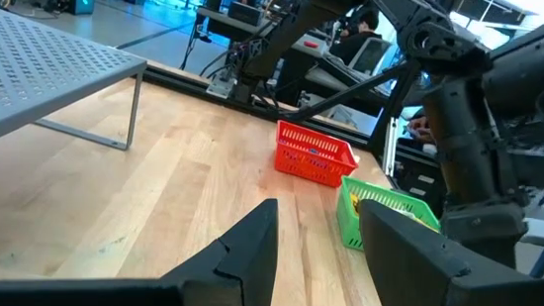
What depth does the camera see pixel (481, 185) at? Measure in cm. 27.6cm
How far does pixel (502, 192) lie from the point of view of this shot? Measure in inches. 10.6in
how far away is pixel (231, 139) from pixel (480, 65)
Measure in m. 0.439m
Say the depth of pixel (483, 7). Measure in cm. 371.5cm
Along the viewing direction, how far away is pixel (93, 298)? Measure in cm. 3.6cm
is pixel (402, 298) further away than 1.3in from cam yep
